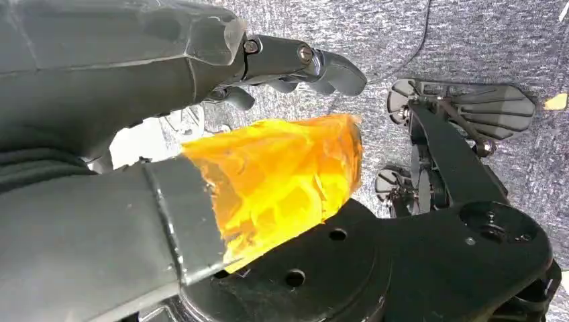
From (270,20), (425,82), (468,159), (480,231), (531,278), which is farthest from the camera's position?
(270,20)

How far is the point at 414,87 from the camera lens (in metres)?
0.60

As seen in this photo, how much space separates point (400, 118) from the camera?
0.64 meters

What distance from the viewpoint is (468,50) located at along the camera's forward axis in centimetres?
52.8

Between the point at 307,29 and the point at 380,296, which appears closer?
the point at 380,296

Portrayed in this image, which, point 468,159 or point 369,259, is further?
point 468,159

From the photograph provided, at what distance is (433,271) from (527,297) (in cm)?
7.7

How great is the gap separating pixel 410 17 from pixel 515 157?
0.34 m

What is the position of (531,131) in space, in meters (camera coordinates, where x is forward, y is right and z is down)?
(0.519, 0.443, -0.056)

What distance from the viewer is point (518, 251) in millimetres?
199

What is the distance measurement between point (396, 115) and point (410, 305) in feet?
1.79

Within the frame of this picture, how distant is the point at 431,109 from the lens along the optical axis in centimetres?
55.0

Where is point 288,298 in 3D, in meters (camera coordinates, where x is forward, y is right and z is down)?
(0.124, -0.001, 0.059)

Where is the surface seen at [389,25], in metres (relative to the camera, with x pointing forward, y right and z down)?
(0.596, 0.209, -0.287)

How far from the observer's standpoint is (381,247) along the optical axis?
0.503 ft

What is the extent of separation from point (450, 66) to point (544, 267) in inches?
18.51

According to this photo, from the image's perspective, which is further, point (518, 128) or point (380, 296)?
point (518, 128)

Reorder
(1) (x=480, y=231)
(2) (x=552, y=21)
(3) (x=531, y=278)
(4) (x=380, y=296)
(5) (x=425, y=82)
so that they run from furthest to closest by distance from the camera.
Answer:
(5) (x=425, y=82) > (2) (x=552, y=21) > (1) (x=480, y=231) > (3) (x=531, y=278) > (4) (x=380, y=296)

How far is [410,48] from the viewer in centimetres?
58.8

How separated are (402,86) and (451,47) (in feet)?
0.38

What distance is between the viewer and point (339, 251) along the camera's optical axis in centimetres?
14.4

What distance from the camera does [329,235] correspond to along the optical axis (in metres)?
0.15

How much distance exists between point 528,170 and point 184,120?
111.3 cm
